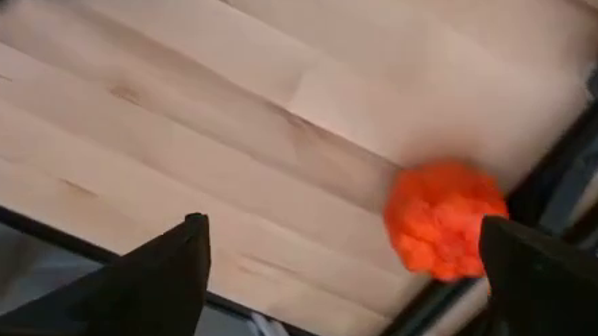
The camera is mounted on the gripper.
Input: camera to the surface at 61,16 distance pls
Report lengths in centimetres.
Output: About 27.6 centimetres.
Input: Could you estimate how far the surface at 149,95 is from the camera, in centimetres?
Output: About 29.8 centimetres.
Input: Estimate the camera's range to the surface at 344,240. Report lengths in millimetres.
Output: About 340 millimetres.
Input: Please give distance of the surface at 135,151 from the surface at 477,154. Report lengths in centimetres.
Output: About 24.0 centimetres.
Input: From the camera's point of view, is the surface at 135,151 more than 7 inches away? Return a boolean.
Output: True
